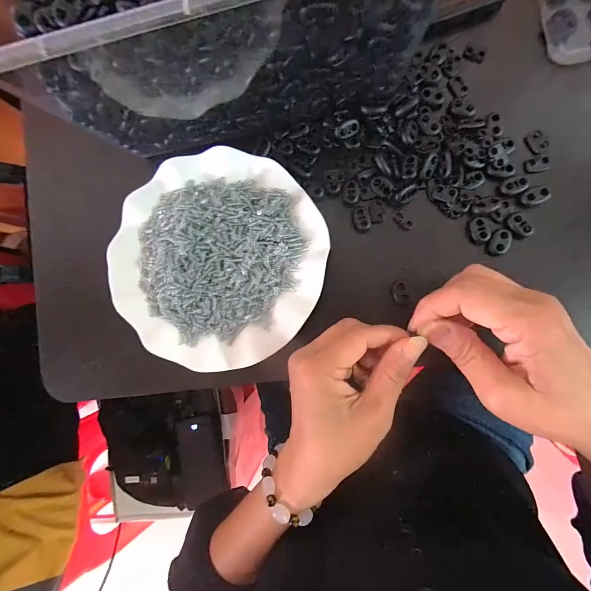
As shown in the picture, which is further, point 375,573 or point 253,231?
point 375,573

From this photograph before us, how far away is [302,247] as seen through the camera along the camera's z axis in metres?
0.259

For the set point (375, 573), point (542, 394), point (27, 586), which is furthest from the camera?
point (27, 586)

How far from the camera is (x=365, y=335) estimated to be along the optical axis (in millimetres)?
211

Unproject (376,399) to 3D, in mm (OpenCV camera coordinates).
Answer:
(52, 66, 201)

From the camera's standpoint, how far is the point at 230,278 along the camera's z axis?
0.875 ft

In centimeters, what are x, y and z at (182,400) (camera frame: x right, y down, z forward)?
(-20.5, 19.0, 57.4)

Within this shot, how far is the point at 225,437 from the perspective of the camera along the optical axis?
59.2 centimetres

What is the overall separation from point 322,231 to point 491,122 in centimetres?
16.4

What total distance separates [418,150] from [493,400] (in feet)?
0.644

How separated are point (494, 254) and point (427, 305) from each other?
10.2 cm

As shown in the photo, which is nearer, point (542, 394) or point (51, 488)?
point (542, 394)

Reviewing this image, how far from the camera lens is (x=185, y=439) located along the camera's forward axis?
0.571 m

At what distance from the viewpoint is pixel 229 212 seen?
0.846ft

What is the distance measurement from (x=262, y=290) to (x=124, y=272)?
0.124 metres

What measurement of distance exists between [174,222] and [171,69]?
0.104 metres

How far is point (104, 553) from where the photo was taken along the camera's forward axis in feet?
2.400

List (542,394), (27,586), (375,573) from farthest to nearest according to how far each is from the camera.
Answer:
(27,586), (375,573), (542,394)

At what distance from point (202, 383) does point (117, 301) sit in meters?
0.354

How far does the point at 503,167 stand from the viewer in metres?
0.252

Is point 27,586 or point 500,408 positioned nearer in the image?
point 500,408

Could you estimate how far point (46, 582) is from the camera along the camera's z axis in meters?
0.511

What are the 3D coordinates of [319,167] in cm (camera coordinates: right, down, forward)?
(2.1, -11.1, 27.5)
